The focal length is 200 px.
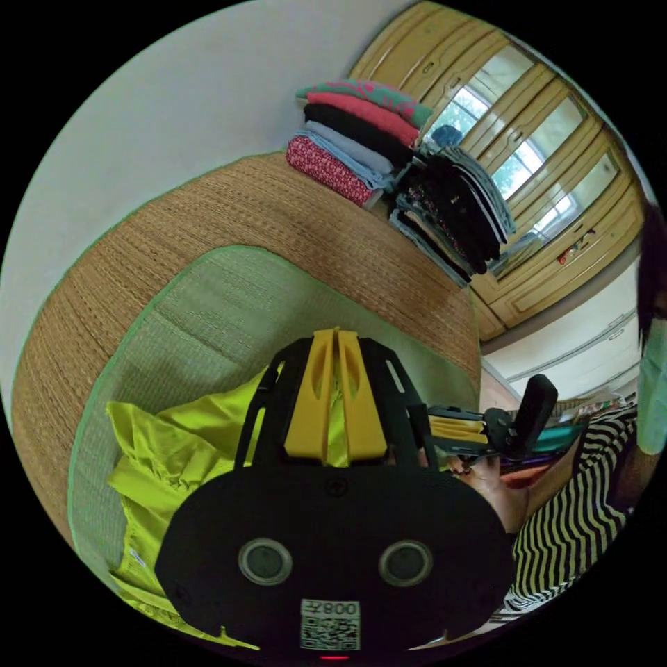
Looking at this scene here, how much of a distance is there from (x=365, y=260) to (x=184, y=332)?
36.8 centimetres

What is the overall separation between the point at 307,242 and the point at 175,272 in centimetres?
24.5

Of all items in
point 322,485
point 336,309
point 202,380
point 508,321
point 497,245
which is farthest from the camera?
point 508,321

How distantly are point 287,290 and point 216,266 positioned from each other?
12.0 centimetres

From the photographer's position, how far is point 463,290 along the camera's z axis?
0.57 meters

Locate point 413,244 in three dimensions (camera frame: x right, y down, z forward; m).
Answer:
(0.247, -0.306, 0.553)

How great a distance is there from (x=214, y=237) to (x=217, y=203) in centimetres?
11.8

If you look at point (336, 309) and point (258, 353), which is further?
point (336, 309)

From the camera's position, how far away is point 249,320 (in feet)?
0.81

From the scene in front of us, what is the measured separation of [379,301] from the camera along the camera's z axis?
0.37 m

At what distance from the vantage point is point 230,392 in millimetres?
193

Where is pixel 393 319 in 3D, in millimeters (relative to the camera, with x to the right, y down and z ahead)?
(112, -40, 366)

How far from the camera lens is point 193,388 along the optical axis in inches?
7.41

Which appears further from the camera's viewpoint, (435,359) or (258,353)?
(435,359)

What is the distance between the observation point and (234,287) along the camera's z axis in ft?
0.84

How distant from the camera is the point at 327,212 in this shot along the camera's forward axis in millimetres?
431

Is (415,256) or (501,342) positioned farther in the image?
(501,342)

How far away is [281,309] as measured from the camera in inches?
10.88

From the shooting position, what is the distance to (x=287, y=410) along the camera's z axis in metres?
0.07

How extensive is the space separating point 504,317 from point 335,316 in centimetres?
136.9

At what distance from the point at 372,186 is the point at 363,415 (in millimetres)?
612

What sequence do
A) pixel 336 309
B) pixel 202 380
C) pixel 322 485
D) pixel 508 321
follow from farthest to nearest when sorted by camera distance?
pixel 508 321 > pixel 336 309 > pixel 202 380 > pixel 322 485

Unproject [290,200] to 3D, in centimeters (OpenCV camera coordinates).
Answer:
(-11.1, -33.9, 39.7)
